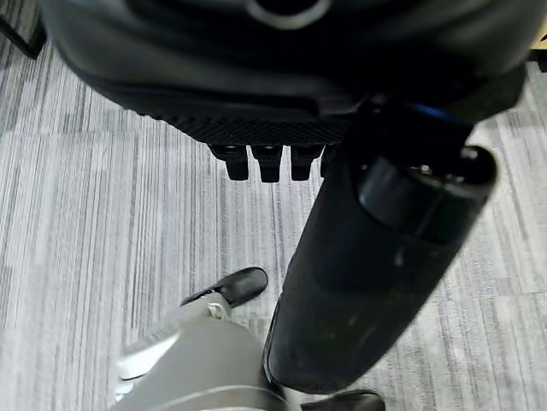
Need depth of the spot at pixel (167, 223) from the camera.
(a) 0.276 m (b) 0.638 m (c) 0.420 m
b
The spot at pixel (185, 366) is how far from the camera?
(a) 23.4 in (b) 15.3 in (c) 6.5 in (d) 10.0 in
c
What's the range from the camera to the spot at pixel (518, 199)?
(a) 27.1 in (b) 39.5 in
a
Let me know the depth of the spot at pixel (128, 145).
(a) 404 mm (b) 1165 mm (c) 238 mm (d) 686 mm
d
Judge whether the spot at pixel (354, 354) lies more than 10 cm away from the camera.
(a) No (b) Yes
a
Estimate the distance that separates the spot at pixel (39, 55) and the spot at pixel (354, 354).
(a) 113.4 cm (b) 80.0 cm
a
